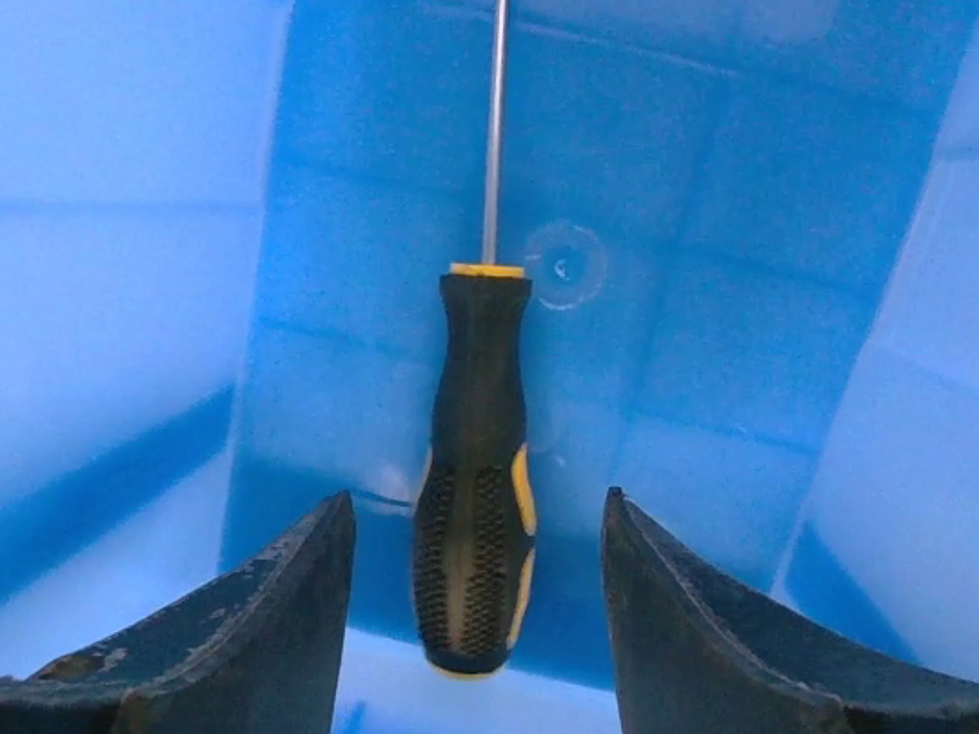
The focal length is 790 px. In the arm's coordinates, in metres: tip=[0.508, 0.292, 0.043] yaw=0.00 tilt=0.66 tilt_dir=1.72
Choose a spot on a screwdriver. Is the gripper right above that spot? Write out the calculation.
Screwdriver: pixel (476, 478)
Where the gripper would land: (480, 503)
Error right in the picture ≈ 0.000 m
Error up in the picture ≈ 0.005 m
Picture right, in the arm's axes = (cos(yaw), sin(yaw)) = (cos(0.00), sin(0.00)) = (1.000, 0.000)
Picture up, in the arm's axes = (-sin(yaw), cos(yaw)) = (0.000, 1.000)
Move = error right * picture right + error up * picture up = 0.000 * (1.000, 0.000) + 0.005 * (0.000, 1.000) = (0.000, 0.005) m
Target = tip + move = (0.508, 0.292) + (0.000, 0.005) = (0.508, 0.297) m
Length of the move = sqrt(0.000^2 + 0.005^2) = 0.005 m
Lined up (within 0.02 m)? 0.005 < 0.02, so yes
